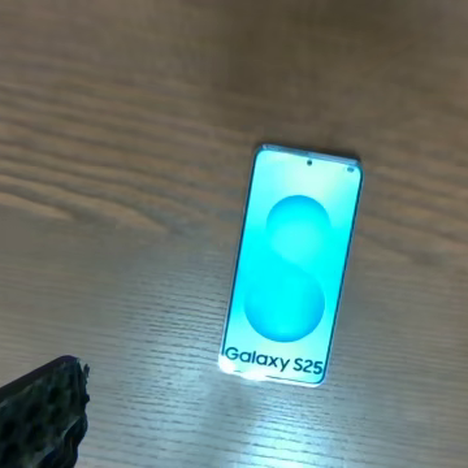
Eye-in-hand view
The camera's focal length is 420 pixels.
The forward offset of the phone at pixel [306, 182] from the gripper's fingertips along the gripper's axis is 17.9 centimetres.
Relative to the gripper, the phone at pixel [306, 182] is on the right.
